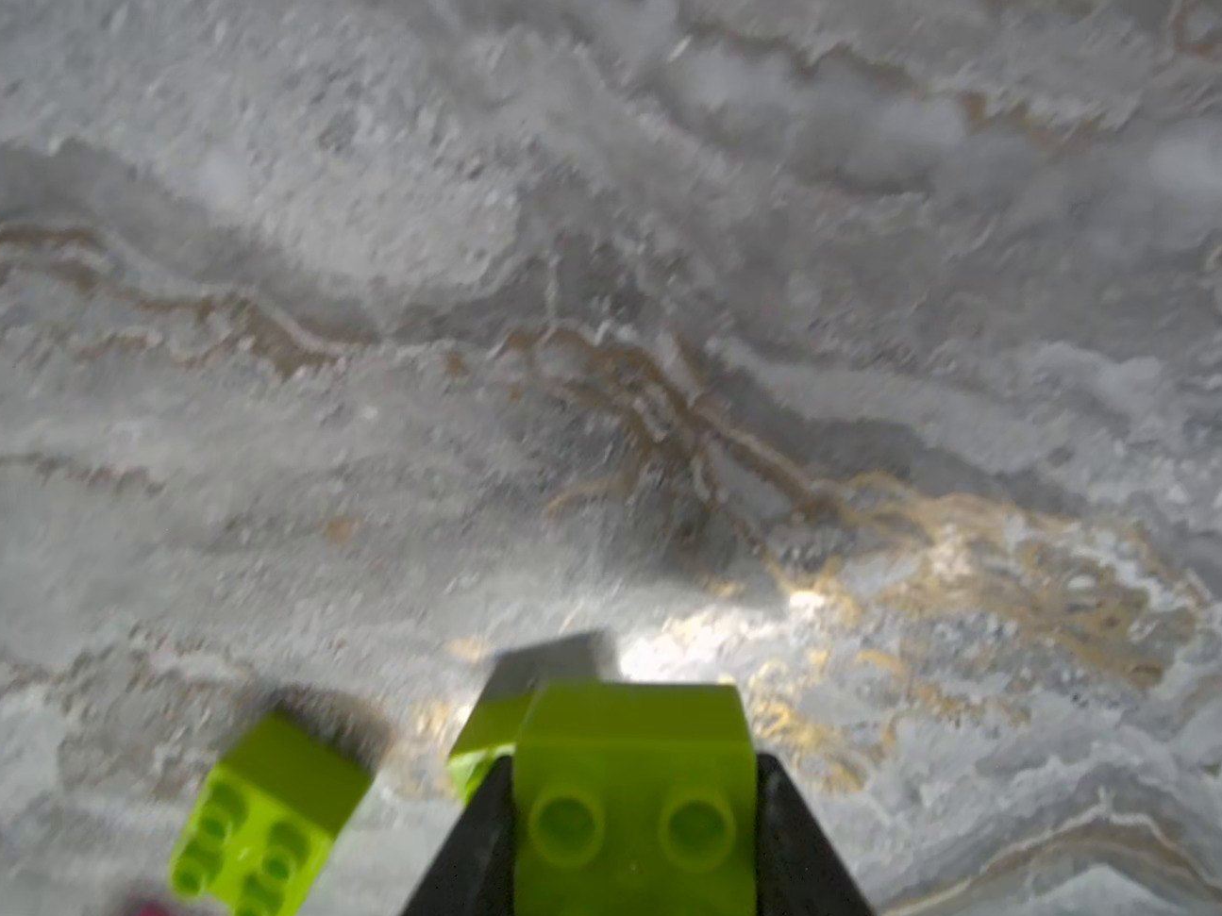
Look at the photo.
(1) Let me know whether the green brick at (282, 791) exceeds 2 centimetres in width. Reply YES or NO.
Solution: YES
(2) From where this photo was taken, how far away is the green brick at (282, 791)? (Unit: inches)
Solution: 5.7 inches
